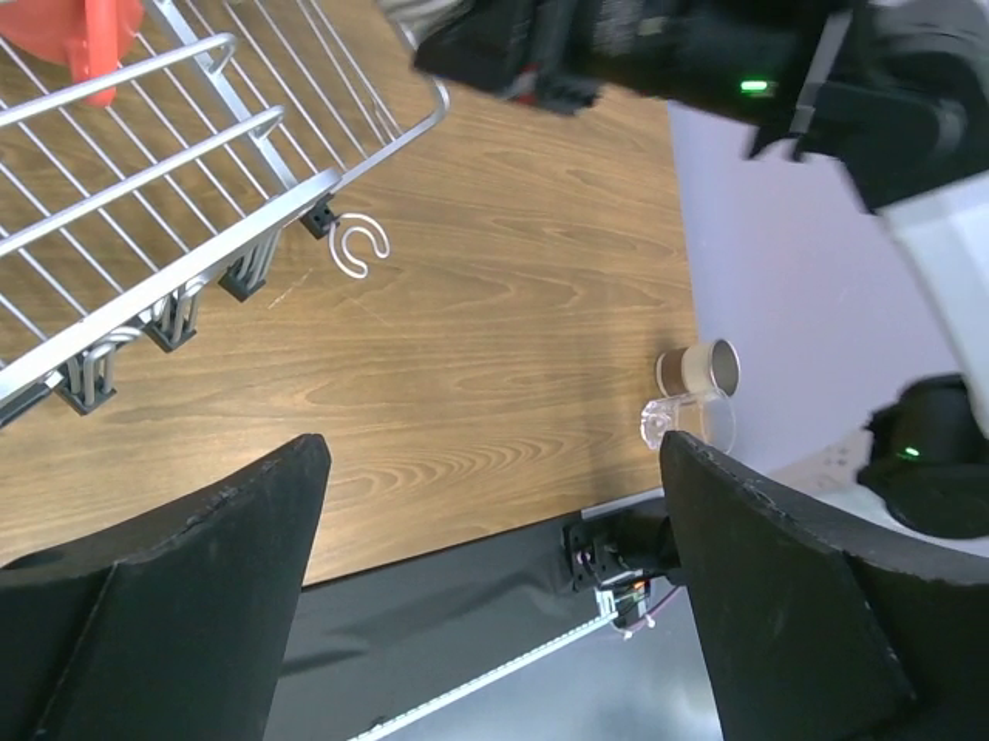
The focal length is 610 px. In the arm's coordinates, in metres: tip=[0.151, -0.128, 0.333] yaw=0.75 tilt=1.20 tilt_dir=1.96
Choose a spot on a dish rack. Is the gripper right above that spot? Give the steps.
Dish rack: at (258, 115)
Where the gripper would land: (161, 471)
Error right in the picture ≈ -0.026 m (as if seen from straight overhead; perspective puts the point's pixel right of the landing spot)
Error up in the picture ≈ 0.136 m
Picture right, in the arm's axes = (cos(yaw), sin(yaw)) = (cos(0.75), sin(0.75)) = (0.732, 0.682)
Picture up, in the arm's axes = (-sin(yaw), cos(yaw)) = (-0.682, 0.732)
Move = error right * picture right + error up * picture up = -0.026 * (0.732, 0.682) + 0.136 * (-0.682, 0.732) = (-0.112, 0.082) m
Target = tip + move = (0.151, -0.128) + (-0.112, 0.082) = (0.039, -0.046) m
Length of the move = sqrt((-0.112)^2 + 0.082^2) = 0.139 m
Lined up (within 0.02 m)? 0.139 >= 0.02, so no
